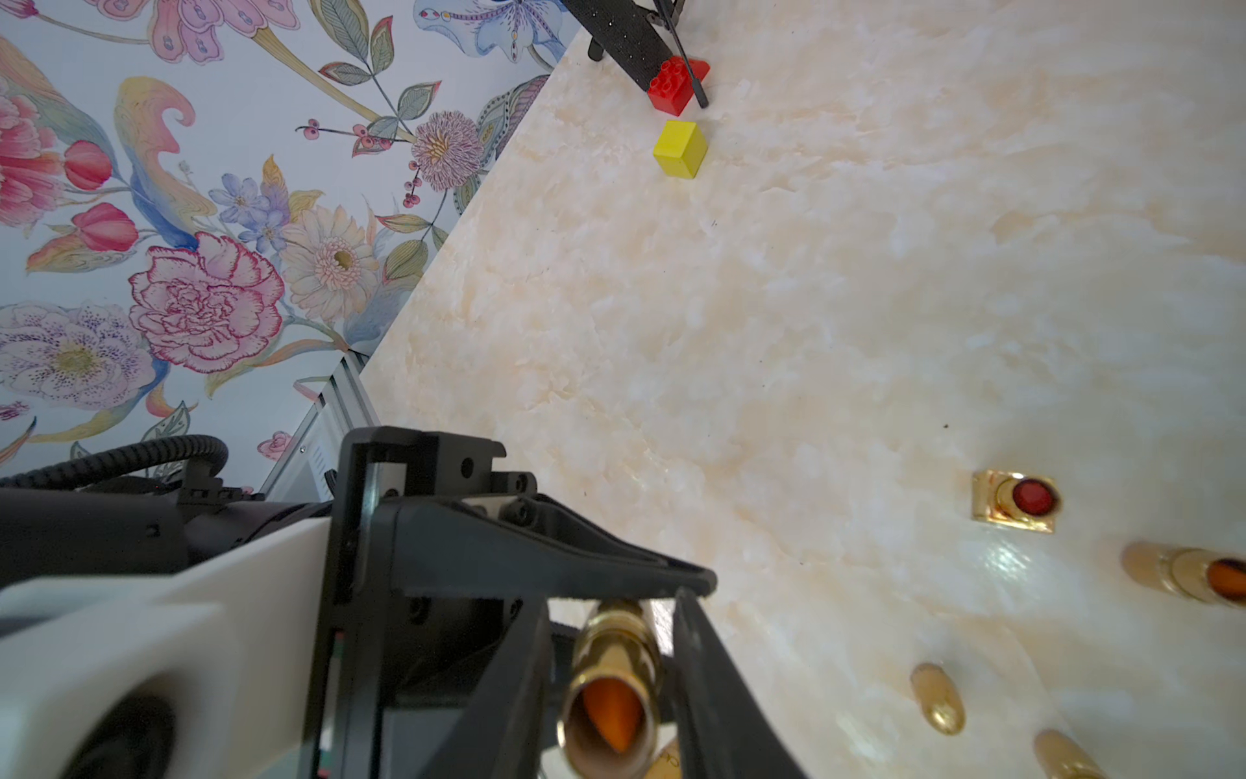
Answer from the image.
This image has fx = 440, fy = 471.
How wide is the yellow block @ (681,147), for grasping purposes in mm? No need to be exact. 39 millimetres
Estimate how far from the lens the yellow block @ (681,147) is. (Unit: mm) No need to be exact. 347 millimetres
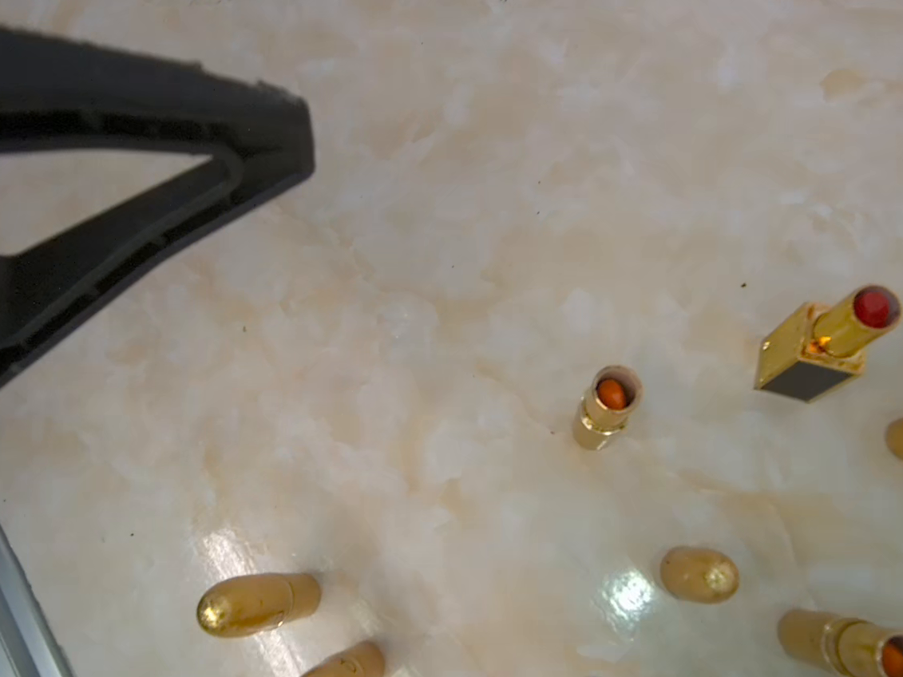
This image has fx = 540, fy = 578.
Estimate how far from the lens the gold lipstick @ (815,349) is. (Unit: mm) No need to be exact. 195 millimetres
